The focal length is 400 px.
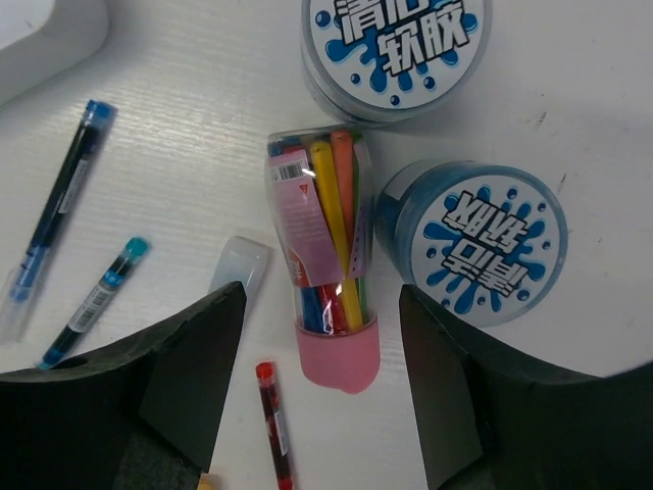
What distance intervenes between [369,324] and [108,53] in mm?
179

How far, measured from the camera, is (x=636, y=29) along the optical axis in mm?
203

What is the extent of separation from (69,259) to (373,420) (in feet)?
0.64

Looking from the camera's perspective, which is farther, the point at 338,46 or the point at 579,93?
the point at 579,93

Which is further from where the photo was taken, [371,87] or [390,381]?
[390,381]

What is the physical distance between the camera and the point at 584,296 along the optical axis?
23.4 centimetres

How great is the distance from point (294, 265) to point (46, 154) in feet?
0.45

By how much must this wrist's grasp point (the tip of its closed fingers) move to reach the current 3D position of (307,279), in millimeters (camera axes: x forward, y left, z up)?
(31, 7, 3)

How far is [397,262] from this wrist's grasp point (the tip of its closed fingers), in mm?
36

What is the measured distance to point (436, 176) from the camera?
157 millimetres

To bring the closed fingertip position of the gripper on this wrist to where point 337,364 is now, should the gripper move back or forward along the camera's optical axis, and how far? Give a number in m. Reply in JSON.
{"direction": "forward", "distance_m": 0.038}

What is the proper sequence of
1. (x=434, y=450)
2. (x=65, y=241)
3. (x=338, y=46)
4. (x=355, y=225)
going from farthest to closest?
(x=65, y=241) > (x=355, y=225) > (x=338, y=46) > (x=434, y=450)

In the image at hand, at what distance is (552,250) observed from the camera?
152mm

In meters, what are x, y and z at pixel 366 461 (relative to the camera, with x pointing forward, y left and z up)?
(0.251, -0.020, -0.138)

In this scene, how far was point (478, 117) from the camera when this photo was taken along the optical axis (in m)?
0.21

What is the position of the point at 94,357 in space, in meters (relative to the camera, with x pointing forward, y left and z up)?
(0.080, 0.049, -0.023)

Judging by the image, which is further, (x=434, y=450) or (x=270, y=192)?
(x=270, y=192)

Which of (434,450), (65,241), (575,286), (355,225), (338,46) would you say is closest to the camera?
(434,450)

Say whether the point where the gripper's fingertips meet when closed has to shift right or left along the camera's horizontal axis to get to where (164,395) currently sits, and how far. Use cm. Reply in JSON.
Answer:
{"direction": "left", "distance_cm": 3.0}

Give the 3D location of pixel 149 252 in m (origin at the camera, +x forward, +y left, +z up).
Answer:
(0.212, 0.099, -0.006)

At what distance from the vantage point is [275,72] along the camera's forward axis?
197mm

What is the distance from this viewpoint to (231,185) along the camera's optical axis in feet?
0.68

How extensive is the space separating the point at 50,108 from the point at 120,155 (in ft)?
0.13

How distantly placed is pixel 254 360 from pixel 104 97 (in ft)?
0.52

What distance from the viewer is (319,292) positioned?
181 mm

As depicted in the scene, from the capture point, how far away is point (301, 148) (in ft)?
0.54

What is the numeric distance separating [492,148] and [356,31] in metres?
0.11
